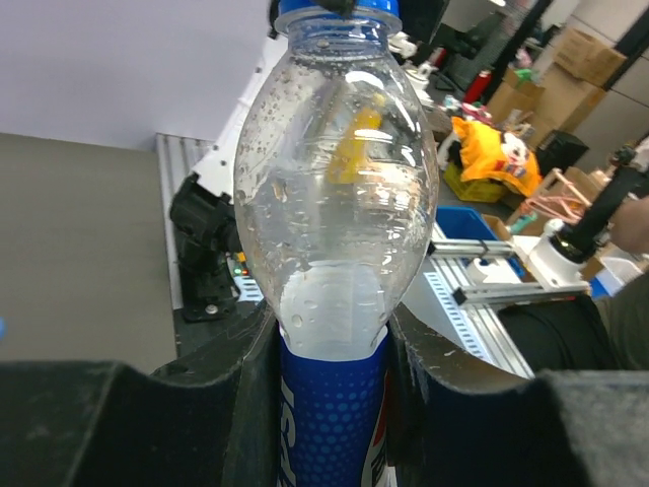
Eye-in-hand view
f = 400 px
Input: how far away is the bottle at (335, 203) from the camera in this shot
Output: 0.084 m
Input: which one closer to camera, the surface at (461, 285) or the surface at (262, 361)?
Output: The surface at (262, 361)
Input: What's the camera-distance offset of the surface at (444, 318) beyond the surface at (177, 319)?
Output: 0.206 m
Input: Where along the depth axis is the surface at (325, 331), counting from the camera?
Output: 0.091 m
